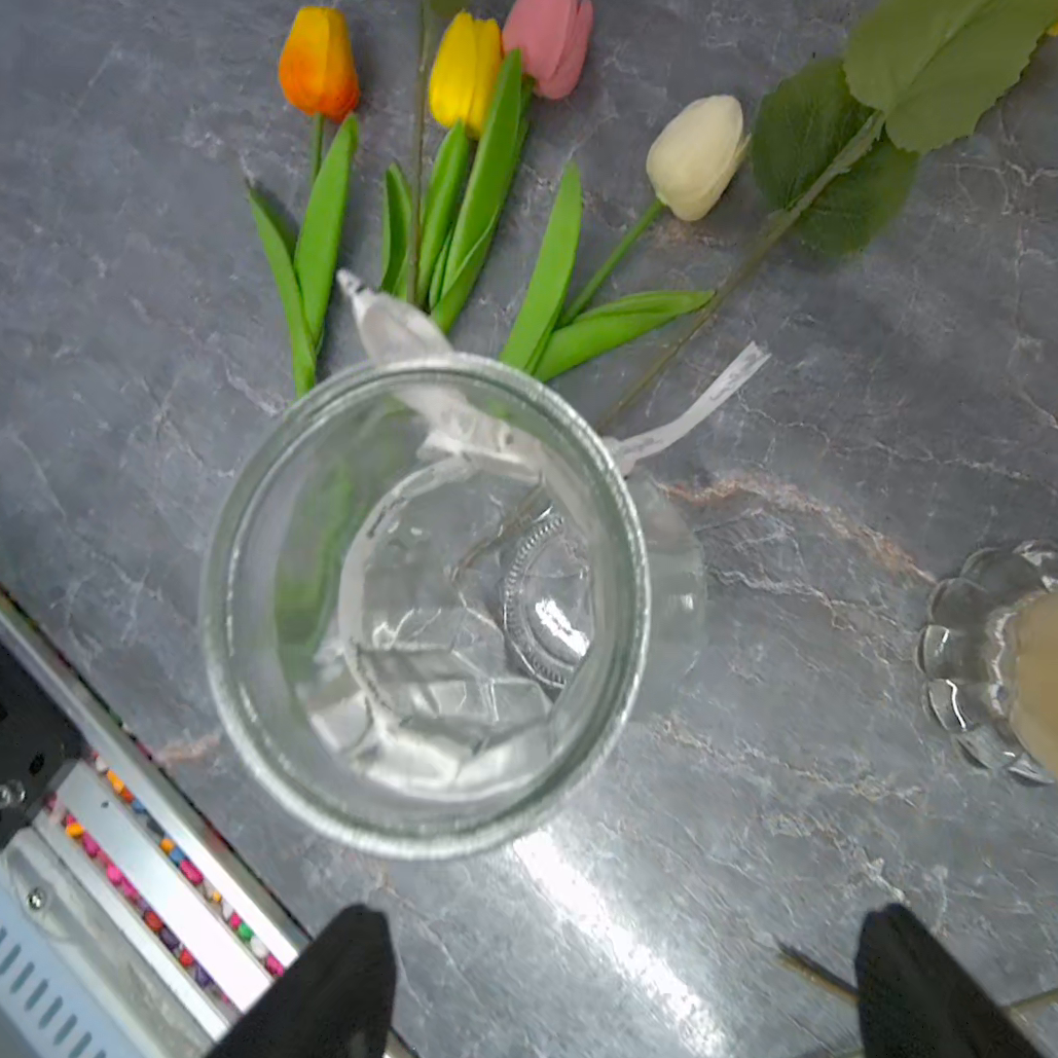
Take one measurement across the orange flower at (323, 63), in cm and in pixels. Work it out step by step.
Actual span ≈ 3.5 cm
Endpoints: (277, 71), (352, 59)
Span in the image = √((352 − 277)² + (71 − 59)²) = 76 px
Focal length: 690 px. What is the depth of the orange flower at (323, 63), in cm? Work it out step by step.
Depth = focal length × actual span ÷ span in the image = 690 × 3.5 ÷ 76 = 31.8 cm
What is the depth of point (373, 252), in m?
0.341
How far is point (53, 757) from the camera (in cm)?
34.3
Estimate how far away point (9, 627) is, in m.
0.359
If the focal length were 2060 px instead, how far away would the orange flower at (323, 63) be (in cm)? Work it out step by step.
Depth = focal length × actual span ÷ span in the image = 2060 × 3.5 ÷ 76 = 94.9 cm
